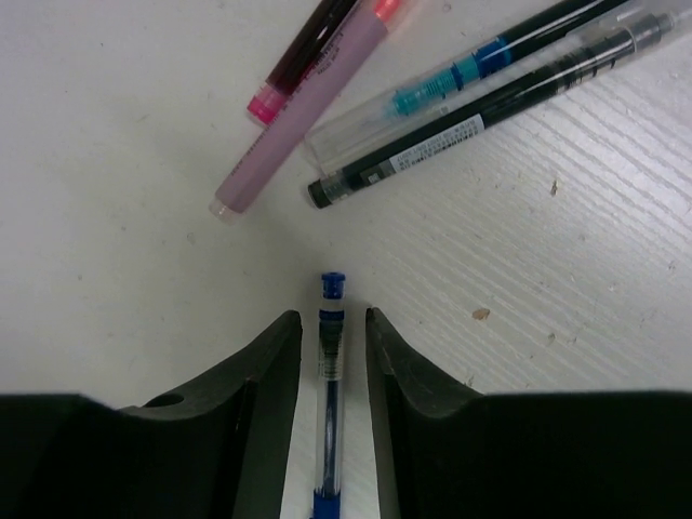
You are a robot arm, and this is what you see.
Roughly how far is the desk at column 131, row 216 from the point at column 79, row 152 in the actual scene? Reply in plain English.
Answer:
About 30 mm.
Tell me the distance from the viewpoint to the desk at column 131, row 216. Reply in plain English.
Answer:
Somewhere near 158 mm.
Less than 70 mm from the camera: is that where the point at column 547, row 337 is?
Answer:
No.
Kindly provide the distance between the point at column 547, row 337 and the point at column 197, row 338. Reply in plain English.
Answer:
That's roughly 125 mm.
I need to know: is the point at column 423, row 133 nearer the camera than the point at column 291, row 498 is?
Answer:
Yes.
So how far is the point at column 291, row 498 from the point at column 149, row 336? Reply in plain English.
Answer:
Roughly 84 mm.
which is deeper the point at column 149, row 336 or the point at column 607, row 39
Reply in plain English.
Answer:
The point at column 149, row 336 sits farther back.
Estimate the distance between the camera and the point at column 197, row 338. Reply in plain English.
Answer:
About 162 mm from the camera.
